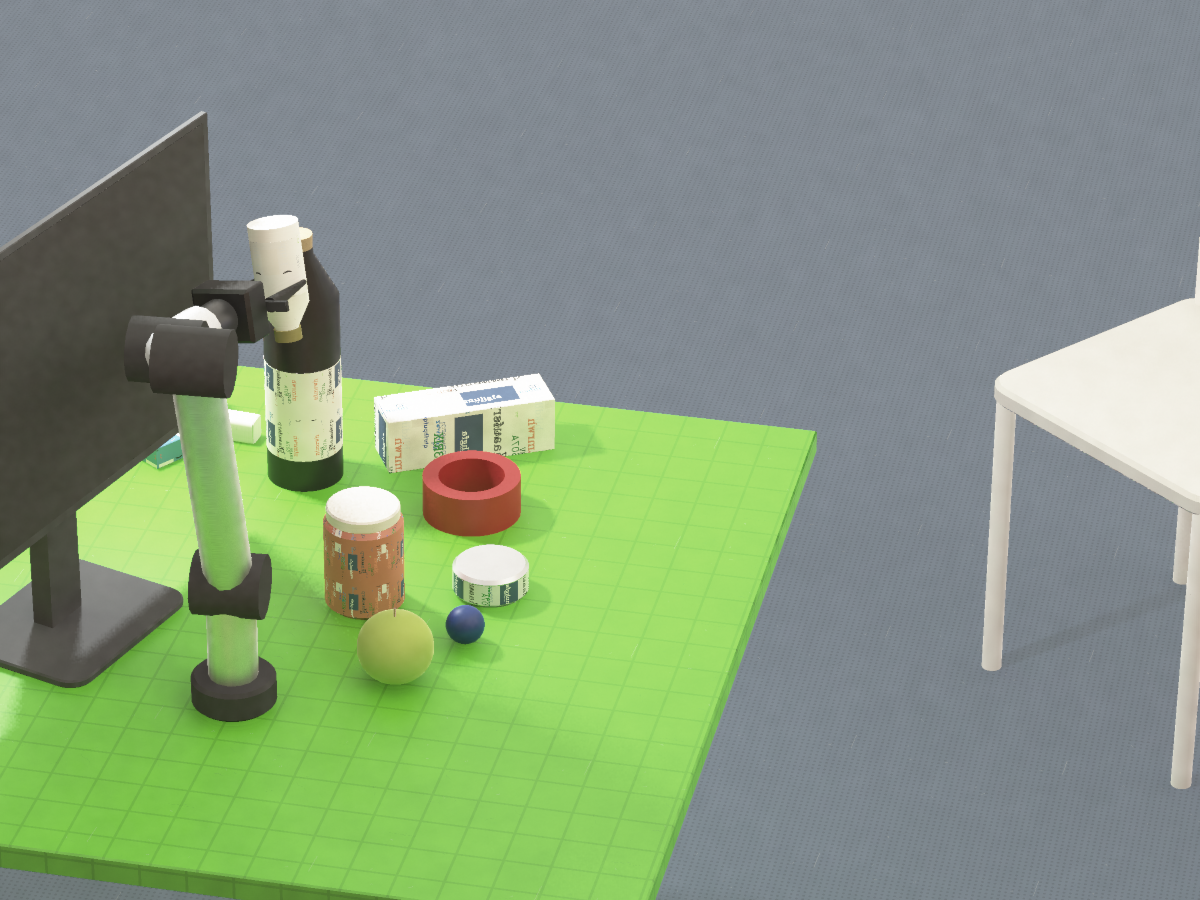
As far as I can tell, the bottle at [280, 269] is 16.6 feet from the camera.
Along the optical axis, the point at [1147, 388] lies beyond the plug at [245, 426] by 3.1 feet.
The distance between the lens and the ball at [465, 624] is 16.7 feet.
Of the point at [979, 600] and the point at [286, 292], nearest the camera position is the point at [286, 292].
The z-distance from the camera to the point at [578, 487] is 17.8 feet.
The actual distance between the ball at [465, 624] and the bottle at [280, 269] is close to 1.4 feet.
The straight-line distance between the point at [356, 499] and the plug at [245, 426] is 1.2 feet.
